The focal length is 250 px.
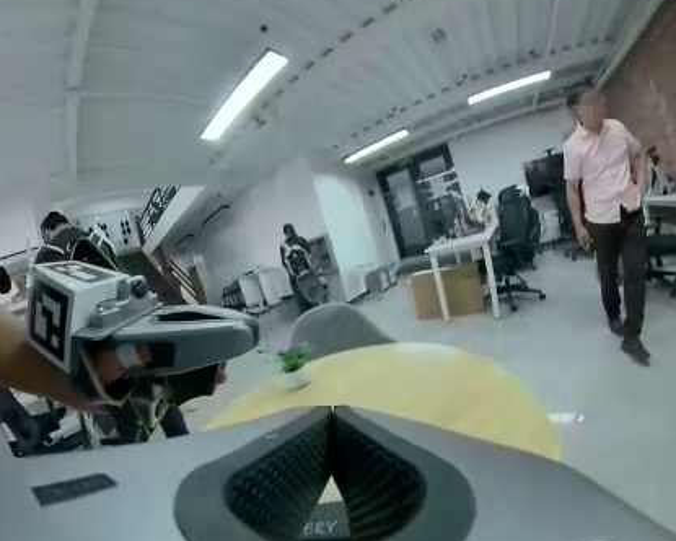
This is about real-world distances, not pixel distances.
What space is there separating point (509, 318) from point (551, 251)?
310.7 cm

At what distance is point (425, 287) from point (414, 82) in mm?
2979

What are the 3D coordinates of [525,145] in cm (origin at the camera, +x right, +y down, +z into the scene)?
(392.2, -265.7, 417.2)

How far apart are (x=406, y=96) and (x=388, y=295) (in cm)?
342.7

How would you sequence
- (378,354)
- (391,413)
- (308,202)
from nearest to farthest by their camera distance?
(391,413)
(378,354)
(308,202)

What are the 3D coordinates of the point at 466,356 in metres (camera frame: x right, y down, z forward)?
(0.262, 0.171, 0.447)

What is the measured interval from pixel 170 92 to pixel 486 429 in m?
3.196

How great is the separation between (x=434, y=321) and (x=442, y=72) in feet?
11.399

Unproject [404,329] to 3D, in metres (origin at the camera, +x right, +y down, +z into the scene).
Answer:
(0.766, 0.675, 2.695)

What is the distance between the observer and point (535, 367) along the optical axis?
135.5 centimetres

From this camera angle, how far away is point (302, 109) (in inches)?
123.31

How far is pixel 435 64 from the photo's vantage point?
8.771 ft

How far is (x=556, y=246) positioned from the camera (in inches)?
160.78

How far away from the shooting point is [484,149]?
15.058ft

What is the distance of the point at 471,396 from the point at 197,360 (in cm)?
38.4

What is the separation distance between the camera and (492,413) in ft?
0.929

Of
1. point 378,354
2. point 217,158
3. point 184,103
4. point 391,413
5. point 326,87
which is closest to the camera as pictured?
point 391,413

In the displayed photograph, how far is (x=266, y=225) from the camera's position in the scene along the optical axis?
496.9cm

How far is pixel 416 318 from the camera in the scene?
2.957 metres

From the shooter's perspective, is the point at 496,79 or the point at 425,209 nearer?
the point at 496,79

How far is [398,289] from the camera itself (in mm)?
4722

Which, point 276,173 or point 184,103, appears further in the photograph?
point 276,173
